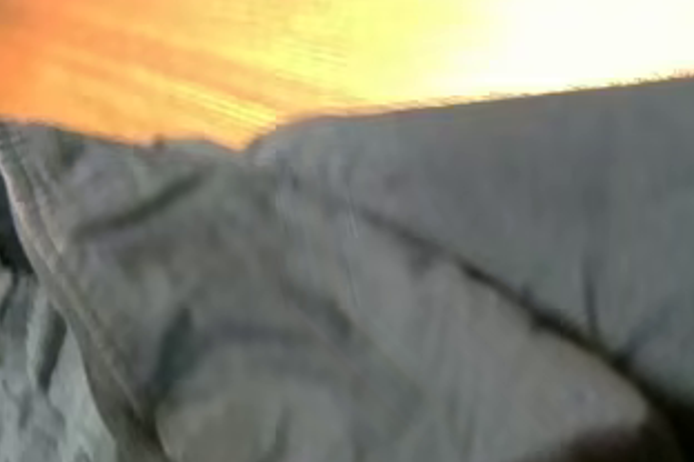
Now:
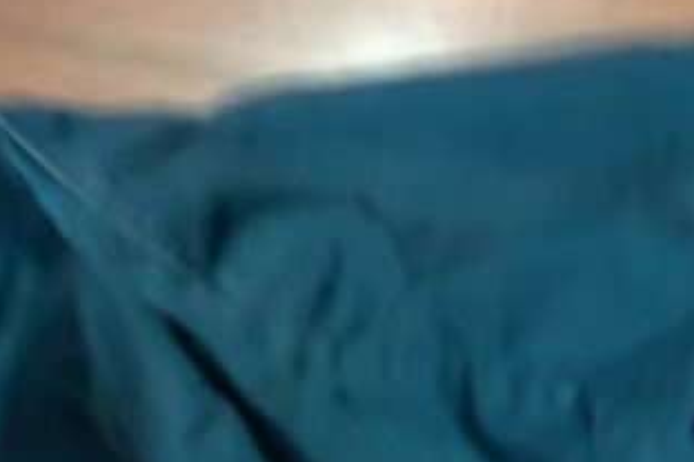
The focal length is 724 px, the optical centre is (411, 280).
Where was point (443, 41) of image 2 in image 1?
[534, 61]
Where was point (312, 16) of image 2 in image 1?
[375, 25]
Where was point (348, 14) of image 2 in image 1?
[416, 22]
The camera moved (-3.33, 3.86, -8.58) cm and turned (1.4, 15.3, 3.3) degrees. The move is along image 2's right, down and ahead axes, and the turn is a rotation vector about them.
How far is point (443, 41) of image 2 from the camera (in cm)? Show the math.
Match in image 1: (534, 61)
Lens distortion: small
With the camera's turn undone = (534, 61) rotated by (-1.4, -15.3, -3.3) degrees = (327, 81)
Shift in x = 327 − 443 = -116 px
Pixels from centre = 327 − 411 = -84 px
Depth = (focal length × move right − pixels from centre × move ahead) / shift = (724 × (-3.33) − (-84) × (-8.58)) / (-116) = (-2410.92 − 720.72) / (-116) = -3131.64 / (-116) = 27.0 cm
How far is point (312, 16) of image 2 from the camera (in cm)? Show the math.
Match in image 1: (375, 25)
Lens distortion: small
With the camera's turn undone = (375, 25) rotated by (-1.4, -15.3, -3.3) degrees = (160, 40)
Shift in x = 160 − 312 = -152 px
Pixels from centre = 160 − 411 = -251 px
Depth = (focal length × move right − pixels from centre × move ahead) / shift = (724 × (-3.33) − (-251) × (-8.58)) / (-152) = (-2410.92 − 2153.58) / (-152) = -4564.5 / (-152) = 30.0 cm
